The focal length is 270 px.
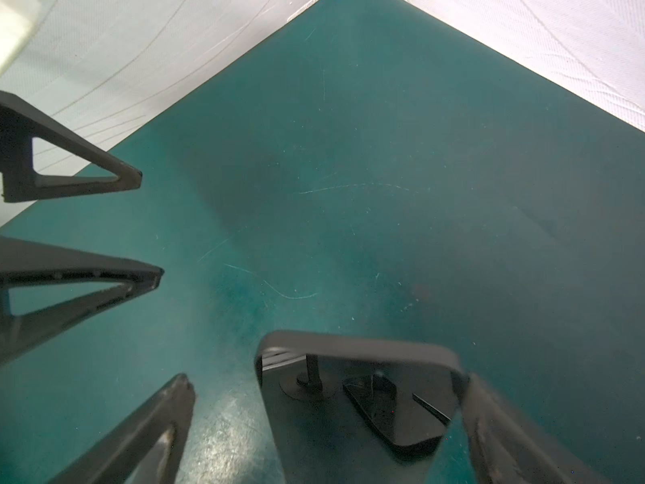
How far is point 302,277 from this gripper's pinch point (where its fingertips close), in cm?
18.8

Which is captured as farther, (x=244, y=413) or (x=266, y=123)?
(x=266, y=123)

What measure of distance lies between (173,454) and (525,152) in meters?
0.384

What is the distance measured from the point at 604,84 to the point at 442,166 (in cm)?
19.9

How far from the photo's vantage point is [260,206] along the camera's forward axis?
31.9 cm

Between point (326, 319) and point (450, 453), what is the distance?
137 millimetres

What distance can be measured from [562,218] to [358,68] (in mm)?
305

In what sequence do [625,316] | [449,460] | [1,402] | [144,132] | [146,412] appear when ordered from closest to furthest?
[146,412]
[449,460]
[625,316]
[1,402]
[144,132]

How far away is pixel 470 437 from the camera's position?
0.089 metres

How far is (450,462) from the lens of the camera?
0.704ft

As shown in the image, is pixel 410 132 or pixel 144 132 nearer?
pixel 410 132

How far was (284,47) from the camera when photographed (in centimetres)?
42.0

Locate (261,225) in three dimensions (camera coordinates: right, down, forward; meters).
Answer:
(-0.069, -0.018, 0.309)

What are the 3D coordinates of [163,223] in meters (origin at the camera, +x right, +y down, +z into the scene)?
(-0.190, -0.022, 0.326)

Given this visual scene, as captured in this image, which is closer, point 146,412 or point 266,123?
point 146,412

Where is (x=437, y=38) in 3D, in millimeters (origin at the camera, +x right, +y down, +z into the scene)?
(166, -277, 387)

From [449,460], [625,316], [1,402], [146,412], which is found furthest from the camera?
[1,402]

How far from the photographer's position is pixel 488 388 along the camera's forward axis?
0.257 feet

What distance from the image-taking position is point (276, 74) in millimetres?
399

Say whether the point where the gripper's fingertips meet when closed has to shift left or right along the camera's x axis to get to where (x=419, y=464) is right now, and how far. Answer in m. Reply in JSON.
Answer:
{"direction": "right", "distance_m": 0.076}

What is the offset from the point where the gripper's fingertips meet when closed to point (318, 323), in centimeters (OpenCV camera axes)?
(-0.2, 2.5, 16.8)

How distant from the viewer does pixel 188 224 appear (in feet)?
1.051

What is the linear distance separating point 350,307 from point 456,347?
0.098m

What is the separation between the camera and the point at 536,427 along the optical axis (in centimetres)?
6.6

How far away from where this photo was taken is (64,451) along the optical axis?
249mm

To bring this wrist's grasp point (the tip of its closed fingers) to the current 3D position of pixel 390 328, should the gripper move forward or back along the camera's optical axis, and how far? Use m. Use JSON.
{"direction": "forward", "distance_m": 0.159}

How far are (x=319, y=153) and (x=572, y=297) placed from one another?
0.288m
